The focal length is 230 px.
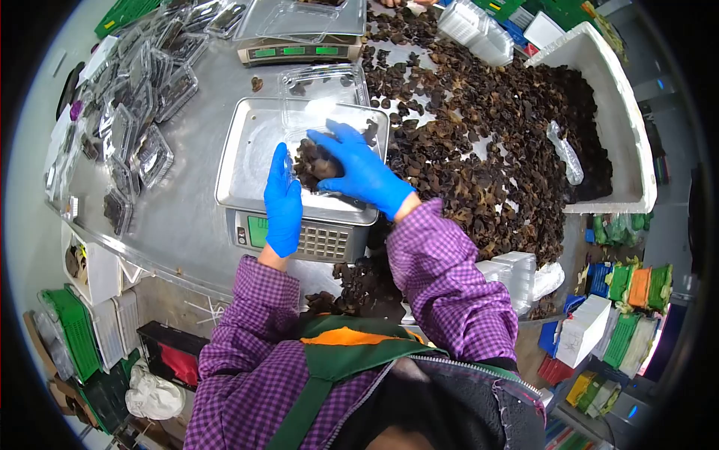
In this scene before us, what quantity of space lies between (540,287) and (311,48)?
97.9 centimetres

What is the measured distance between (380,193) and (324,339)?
0.21 m

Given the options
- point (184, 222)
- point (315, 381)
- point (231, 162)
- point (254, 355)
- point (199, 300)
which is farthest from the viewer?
point (199, 300)

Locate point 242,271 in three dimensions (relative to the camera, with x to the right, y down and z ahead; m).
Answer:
(-0.185, 0.081, 0.337)

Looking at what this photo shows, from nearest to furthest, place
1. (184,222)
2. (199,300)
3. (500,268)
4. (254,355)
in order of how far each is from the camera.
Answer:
(254,355), (500,268), (184,222), (199,300)

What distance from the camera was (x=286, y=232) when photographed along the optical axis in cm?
33.6

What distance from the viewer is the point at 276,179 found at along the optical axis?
349mm

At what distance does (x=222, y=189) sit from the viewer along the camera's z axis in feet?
1.32

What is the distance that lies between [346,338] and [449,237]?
0.20 meters

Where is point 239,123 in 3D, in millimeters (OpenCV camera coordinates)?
(-246, -206, 408)

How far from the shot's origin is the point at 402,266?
0.37 meters

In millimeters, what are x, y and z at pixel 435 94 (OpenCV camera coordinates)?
(222, -356, 546)

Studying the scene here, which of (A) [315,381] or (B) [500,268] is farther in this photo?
(B) [500,268]

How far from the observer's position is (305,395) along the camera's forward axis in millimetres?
171

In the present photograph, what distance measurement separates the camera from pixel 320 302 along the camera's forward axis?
511 mm

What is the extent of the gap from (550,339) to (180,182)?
270.5cm

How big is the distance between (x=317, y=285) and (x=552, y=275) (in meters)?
0.76

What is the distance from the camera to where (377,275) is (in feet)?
1.75

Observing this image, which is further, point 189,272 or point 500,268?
point 189,272

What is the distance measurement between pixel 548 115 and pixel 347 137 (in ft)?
2.29

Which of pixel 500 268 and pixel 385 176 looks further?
pixel 500 268

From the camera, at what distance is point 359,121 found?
16.65 inches

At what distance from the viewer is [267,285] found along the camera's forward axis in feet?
1.04
